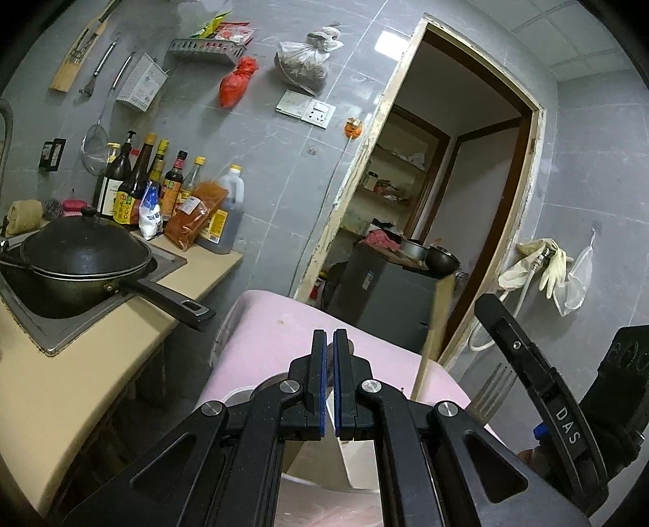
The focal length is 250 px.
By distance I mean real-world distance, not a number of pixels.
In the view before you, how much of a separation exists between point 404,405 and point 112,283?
1.349ft

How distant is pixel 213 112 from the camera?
0.615 meters

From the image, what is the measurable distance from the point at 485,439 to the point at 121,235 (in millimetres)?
543

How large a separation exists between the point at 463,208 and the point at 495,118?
2.446 ft

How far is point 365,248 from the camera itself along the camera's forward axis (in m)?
1.486

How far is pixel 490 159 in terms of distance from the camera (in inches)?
49.49

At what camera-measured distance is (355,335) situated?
0.517 metres

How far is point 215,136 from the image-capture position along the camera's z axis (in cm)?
64.0

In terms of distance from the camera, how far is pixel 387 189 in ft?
6.599

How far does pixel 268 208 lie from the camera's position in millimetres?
726

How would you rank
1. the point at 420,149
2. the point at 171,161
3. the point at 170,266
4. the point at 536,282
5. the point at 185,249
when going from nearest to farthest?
the point at 170,266, the point at 185,249, the point at 171,161, the point at 536,282, the point at 420,149

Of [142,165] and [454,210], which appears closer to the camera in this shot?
[142,165]

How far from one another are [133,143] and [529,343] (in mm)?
865

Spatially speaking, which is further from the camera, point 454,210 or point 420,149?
point 420,149

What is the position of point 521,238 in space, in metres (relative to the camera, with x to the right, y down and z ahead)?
(0.843, -0.150, 0.825)

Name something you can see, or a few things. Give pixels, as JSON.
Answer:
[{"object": "counter", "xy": [61, 384]}, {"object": "metal sink", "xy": [53, 336]}]

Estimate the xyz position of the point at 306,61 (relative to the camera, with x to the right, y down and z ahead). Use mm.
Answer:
(-56, -610, 522)

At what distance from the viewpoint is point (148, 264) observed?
381 mm
